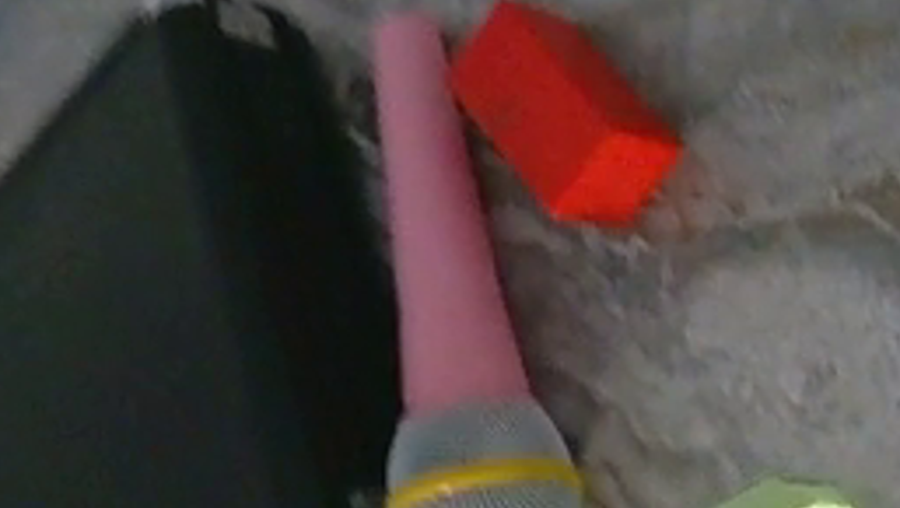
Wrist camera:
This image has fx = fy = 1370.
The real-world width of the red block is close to 4 cm.
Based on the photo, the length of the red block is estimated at 7 cm.
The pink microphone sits 38 cm from the camera.
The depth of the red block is 35 cm.
